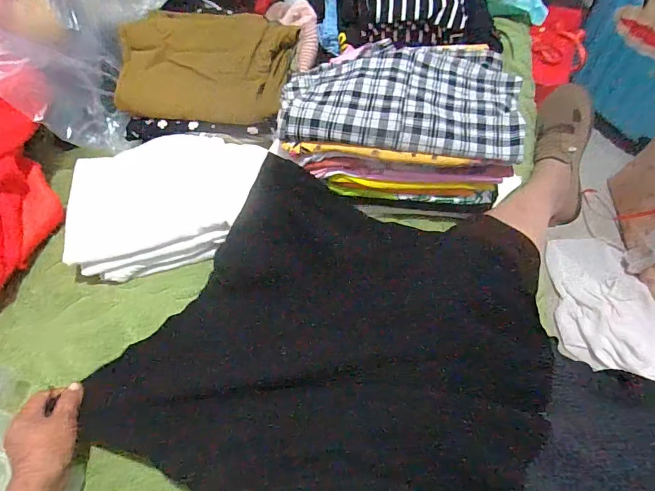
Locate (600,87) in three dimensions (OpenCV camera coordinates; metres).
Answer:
(0.744, -0.430, 1.070)

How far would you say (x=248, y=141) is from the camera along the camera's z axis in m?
0.602

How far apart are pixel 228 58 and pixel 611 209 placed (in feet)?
3.396

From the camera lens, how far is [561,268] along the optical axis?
0.965 metres

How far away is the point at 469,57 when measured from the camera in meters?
0.536

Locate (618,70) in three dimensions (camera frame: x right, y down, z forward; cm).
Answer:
(74.7, -44.9, 101.0)

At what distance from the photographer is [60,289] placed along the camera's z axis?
0.560 m

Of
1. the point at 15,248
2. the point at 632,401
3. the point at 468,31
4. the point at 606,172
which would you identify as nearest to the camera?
the point at 632,401

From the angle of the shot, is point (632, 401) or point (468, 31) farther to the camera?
point (468, 31)

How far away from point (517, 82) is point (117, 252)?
57.9 centimetres

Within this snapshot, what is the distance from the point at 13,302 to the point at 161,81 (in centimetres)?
38.0

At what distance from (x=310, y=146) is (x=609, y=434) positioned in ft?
1.430

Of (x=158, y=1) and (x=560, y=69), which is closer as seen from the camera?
(x=158, y=1)

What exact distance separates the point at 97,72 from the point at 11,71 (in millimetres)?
135

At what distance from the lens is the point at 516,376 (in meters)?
0.406

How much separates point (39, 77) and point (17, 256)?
252 mm

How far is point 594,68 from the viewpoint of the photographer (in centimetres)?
107.1

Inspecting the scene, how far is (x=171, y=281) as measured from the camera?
1.820 ft

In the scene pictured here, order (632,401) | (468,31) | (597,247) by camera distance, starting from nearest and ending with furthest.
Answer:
1. (632,401)
2. (468,31)
3. (597,247)

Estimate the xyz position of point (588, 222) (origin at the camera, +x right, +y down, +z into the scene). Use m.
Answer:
(0.690, -0.060, 1.036)

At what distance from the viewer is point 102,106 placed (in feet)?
2.120

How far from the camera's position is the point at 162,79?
0.593 meters

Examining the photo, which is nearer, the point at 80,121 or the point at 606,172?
the point at 80,121
